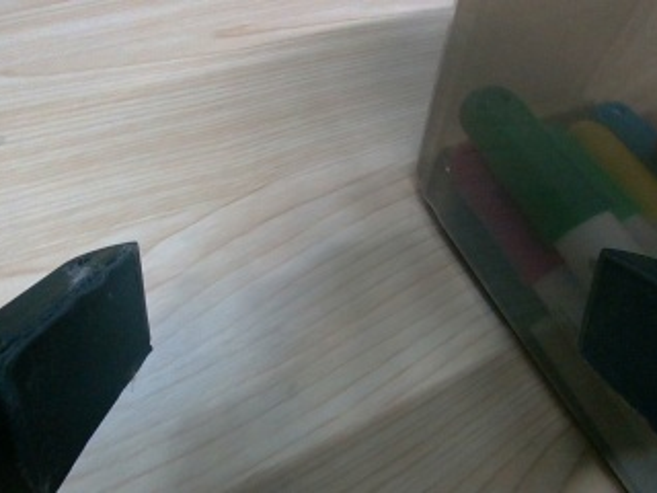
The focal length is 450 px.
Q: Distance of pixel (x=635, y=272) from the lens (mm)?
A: 77mm
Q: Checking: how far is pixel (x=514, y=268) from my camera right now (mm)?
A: 118mm
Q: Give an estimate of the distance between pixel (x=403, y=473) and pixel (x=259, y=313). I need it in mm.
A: 60mm
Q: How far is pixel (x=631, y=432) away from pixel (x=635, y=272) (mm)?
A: 42mm
